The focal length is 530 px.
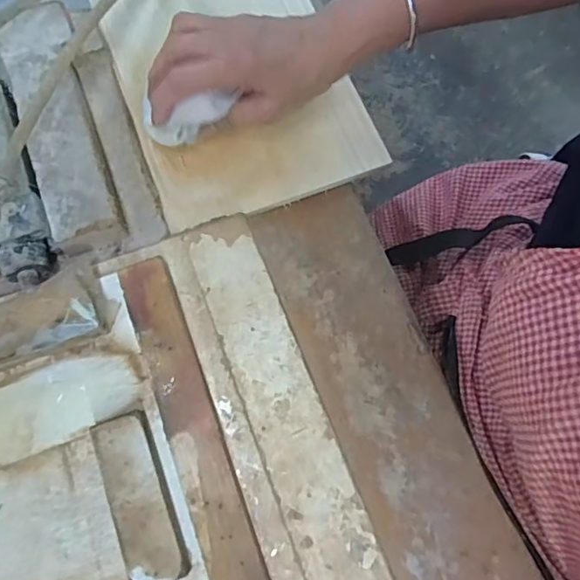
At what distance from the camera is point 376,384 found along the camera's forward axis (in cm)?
36.7

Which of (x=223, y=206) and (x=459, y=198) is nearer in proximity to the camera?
(x=223, y=206)

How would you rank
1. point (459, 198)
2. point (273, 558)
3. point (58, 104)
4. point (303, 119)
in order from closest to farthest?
point (273, 558), point (58, 104), point (303, 119), point (459, 198)

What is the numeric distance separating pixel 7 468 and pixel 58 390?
0.165 ft

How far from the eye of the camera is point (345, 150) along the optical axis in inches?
15.66

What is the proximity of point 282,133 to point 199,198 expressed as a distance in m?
0.081

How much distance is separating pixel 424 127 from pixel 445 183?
2.691ft

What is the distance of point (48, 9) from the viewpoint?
0.380 meters

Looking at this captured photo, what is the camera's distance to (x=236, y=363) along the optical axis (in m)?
0.344

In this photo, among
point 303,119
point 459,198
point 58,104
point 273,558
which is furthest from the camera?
point 459,198

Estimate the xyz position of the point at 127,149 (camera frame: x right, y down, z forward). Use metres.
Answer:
(-0.121, -0.105, 0.388)

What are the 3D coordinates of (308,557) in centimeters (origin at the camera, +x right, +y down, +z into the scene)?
(1.1, 15.3, 31.8)

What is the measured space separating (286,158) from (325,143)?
32mm

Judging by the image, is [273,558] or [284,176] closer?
[273,558]

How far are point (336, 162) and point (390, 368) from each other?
15.5 cm

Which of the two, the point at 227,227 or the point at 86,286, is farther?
the point at 227,227

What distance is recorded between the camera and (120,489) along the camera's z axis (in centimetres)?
30.5

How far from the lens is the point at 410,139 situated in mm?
1204

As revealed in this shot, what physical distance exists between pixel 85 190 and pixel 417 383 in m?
0.257

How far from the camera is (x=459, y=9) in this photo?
1.092 feet

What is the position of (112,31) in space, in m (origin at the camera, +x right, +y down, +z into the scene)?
(-0.146, -0.214, 0.425)

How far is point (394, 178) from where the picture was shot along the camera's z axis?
1.169 metres

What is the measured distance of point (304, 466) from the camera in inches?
12.98
